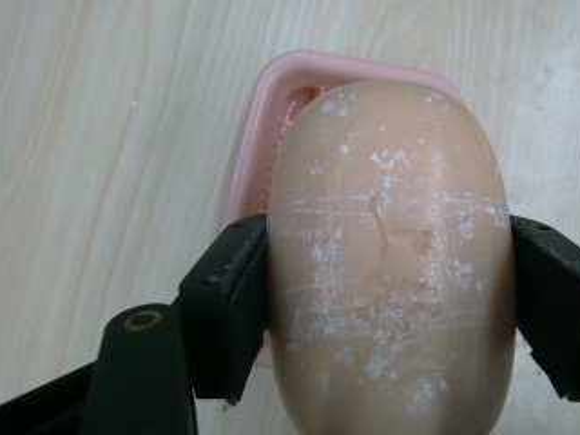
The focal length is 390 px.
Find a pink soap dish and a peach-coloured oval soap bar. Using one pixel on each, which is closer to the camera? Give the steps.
Pink soap dish: pixel (305, 73), depth ≈ 15.9 cm
Peach-coloured oval soap bar: pixel (392, 260), depth ≈ 7.3 cm
Depths: 7.3 < 15.9
Closer to the camera: peach-coloured oval soap bar
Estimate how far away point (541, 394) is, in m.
0.169
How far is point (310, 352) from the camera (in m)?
0.075
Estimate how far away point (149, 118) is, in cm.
18.8
